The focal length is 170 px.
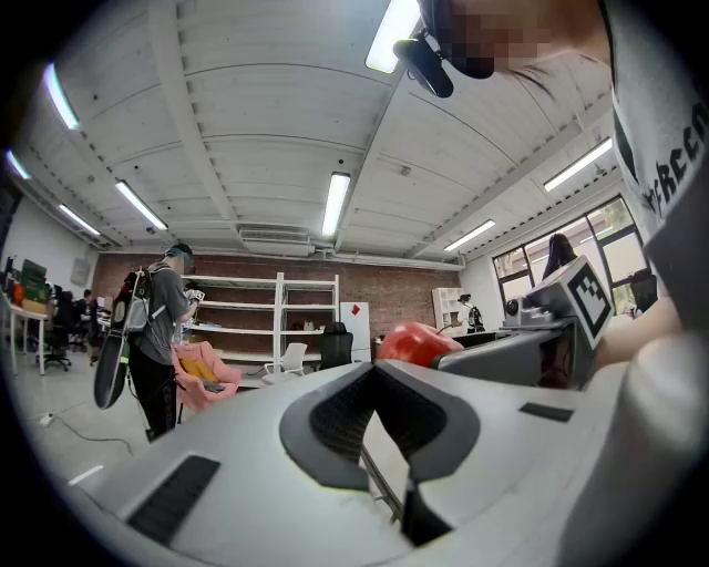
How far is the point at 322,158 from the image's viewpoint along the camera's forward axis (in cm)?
146.9

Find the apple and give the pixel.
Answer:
(412, 343)

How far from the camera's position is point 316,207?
2225mm

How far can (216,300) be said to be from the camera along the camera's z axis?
243.8cm

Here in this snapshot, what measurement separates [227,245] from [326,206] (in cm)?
247.7

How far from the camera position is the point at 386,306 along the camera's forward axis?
353.1 centimetres

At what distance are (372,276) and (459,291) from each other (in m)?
2.44

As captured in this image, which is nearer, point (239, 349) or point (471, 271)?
point (239, 349)

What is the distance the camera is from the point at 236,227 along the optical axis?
2.24m

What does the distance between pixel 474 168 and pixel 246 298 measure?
3.95 meters

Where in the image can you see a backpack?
[139,315]

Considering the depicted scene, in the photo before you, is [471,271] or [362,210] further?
[471,271]

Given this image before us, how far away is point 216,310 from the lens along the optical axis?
2377 millimetres

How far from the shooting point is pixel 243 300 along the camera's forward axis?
260.9 cm

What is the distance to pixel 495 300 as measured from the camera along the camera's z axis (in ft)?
11.55

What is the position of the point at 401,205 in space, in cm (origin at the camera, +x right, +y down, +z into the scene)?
(58.7, -109.3, 227.2)

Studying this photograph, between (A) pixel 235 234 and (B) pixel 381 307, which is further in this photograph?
(B) pixel 381 307

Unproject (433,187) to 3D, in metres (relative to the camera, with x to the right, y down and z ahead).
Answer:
(0.947, -1.214, 1.917)

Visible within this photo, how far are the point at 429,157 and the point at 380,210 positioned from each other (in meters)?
1.06
